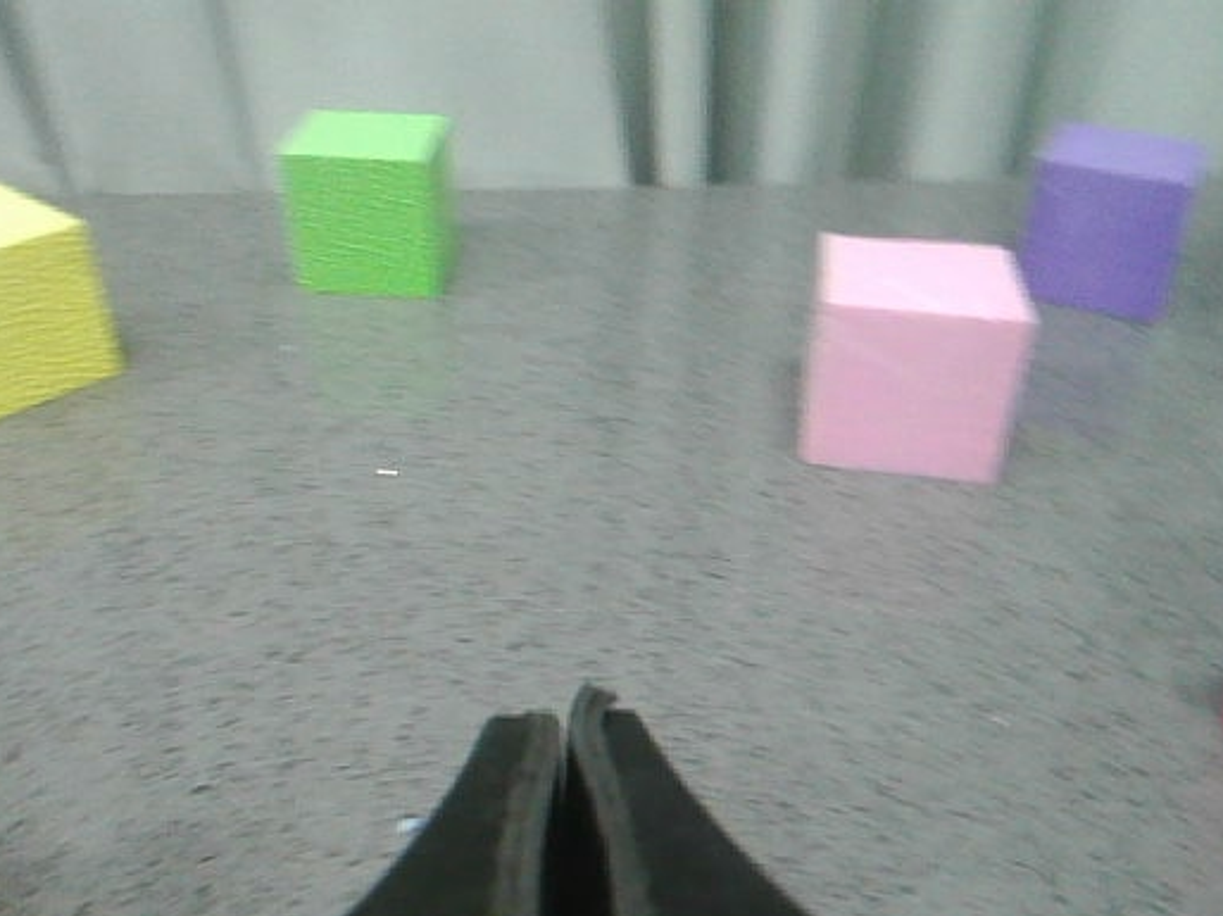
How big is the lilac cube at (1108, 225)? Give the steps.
True size ≈ 7.7 cm
Endpoints: (1092, 309), (1126, 132)
Size in pixels = sqrt((1126 - 1092)^2 + (309 - 132)^2) = 180 px
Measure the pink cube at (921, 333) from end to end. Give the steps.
True size ≈ 7.9 cm
Endpoints: (907, 471), (931, 244)
Size in pixels = sqrt((931 - 907)^2 + (471 - 244)^2) = 228 px
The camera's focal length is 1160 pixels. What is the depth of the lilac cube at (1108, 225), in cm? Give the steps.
Depth = focal length * true size / size in pixels = 1160 * 7.7 / 180 = 49.6 cm
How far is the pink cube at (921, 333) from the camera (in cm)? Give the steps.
Depth = focal length * true size / size in pixels = 1160 * 7.9 / 228 = 40.2 cm
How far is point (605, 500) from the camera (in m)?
0.379
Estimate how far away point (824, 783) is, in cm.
28.0
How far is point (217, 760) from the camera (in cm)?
28.4
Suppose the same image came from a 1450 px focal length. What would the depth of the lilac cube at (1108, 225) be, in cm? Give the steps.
Depth = focal length * true size / size in pixels = 1450 * 7.7 / 180 = 62.0 cm
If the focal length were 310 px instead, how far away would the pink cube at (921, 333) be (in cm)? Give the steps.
Depth = focal length * true size / size in pixels = 310 * 7.9 / 228 = 10.7 cm
